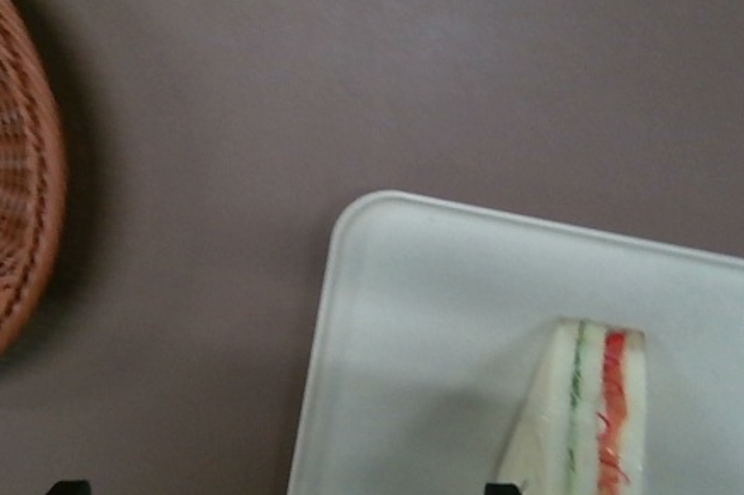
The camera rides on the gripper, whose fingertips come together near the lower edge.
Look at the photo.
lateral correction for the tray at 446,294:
right
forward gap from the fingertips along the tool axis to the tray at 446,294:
8.7 in
